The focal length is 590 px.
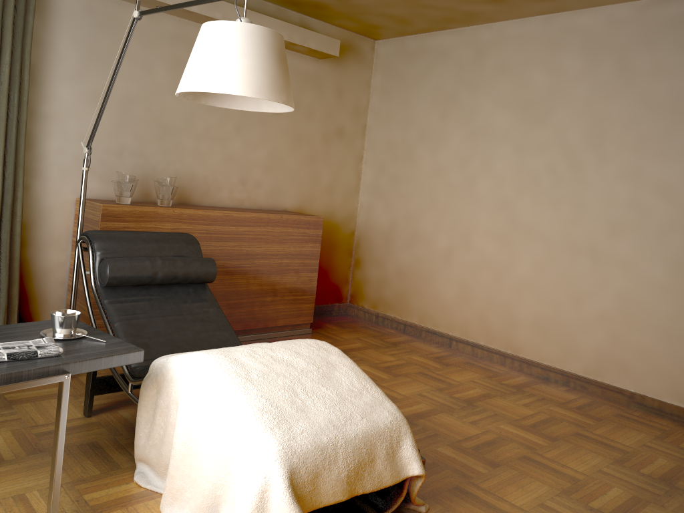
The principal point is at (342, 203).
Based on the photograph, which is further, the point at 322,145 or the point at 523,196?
the point at 322,145

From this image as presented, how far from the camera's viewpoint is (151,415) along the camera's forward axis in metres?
2.15

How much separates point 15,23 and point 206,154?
4.90ft

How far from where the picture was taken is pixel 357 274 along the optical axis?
17.4ft

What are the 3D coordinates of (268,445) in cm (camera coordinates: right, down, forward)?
(-21, 70, 170)

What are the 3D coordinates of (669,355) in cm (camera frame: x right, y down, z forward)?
(189, 88, 341)

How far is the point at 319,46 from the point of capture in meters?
4.56

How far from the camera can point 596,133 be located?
12.4 feet

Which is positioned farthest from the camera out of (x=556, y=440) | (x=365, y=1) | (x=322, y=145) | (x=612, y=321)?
(x=322, y=145)

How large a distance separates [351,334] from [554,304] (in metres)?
1.54

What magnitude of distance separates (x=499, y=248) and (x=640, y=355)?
44.8 inches

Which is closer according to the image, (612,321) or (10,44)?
(10,44)

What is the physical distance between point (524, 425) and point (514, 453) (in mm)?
391

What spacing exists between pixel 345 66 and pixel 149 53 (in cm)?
177

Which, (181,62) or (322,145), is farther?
(322,145)

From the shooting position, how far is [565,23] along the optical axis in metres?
3.99

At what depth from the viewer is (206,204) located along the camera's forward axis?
14.1 feet

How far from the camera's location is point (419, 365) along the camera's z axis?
3.95 meters

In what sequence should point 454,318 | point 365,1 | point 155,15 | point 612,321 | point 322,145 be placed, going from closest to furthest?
point 612,321
point 155,15
point 365,1
point 454,318
point 322,145

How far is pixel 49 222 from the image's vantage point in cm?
357

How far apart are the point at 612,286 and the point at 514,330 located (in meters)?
0.77

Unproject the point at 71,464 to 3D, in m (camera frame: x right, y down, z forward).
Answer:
(-1.01, 0.97, 2.20)

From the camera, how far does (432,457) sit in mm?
2581
